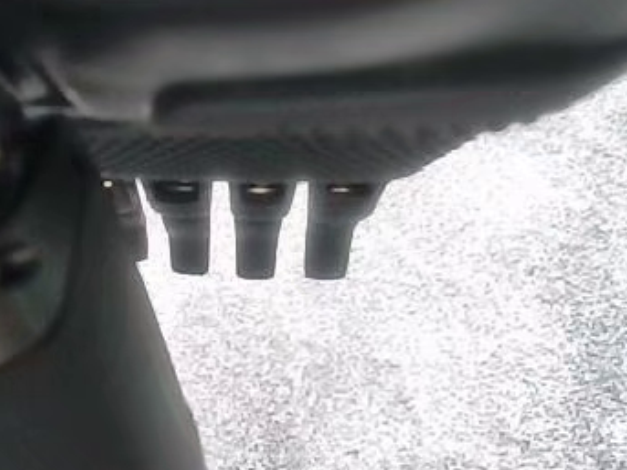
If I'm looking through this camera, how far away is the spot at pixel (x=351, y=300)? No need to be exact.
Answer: Around 467 millimetres
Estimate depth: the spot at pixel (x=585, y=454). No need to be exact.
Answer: Around 443 millimetres
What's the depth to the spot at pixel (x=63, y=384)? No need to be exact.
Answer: Around 56 millimetres
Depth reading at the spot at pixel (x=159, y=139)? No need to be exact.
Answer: Around 69 millimetres
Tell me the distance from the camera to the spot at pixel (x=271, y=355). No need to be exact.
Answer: Around 444 millimetres
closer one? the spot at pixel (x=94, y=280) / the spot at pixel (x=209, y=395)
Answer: The spot at pixel (x=94, y=280)
